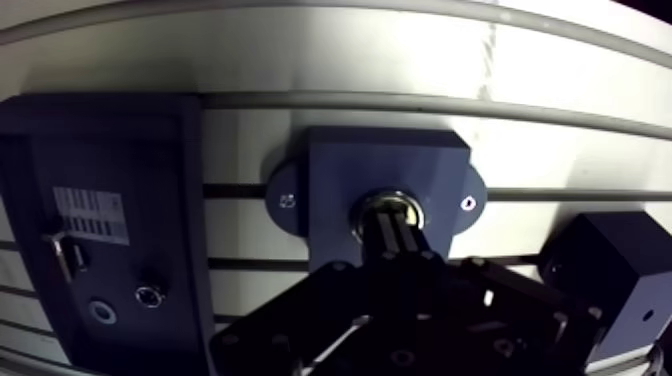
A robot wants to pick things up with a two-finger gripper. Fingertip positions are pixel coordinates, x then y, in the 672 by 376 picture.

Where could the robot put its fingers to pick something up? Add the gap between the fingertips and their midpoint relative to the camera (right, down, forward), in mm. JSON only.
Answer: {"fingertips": [[125, 272], [181, 301]], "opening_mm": 40, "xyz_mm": [-107, 61, 223]}

